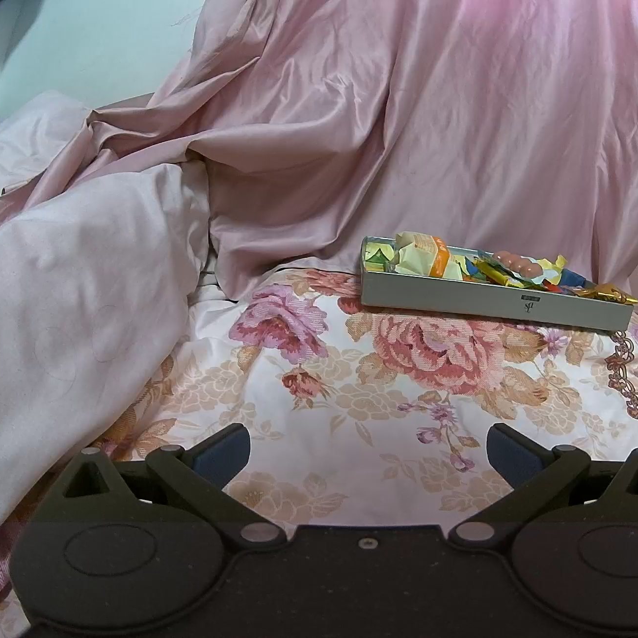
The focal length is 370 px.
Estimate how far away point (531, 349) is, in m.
0.395
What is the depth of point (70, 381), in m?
0.159
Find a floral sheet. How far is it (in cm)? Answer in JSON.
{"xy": [368, 412], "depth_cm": 32.0}
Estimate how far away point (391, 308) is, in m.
0.391
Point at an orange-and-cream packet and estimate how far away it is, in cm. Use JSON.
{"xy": [419, 253], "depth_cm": 37.3}
